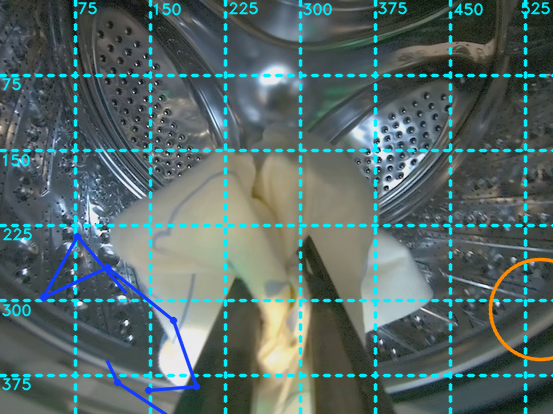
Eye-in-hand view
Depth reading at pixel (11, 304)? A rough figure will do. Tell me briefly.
Approximately 7 inches.
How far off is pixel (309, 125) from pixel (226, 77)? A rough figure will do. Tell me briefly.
Looks like 4 inches.
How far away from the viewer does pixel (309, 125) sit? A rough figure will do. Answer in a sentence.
The camera is 13 inches from pixel (309, 125).
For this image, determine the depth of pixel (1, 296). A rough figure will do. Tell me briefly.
About 6 inches from the camera.
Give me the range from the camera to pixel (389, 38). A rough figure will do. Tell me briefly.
Close to 11 inches.
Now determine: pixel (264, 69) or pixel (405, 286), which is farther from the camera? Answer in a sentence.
Pixel (264, 69) is the farther one.
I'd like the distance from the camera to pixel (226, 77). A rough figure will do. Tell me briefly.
13 inches from the camera.
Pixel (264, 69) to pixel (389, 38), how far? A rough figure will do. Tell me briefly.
Just about 5 inches.
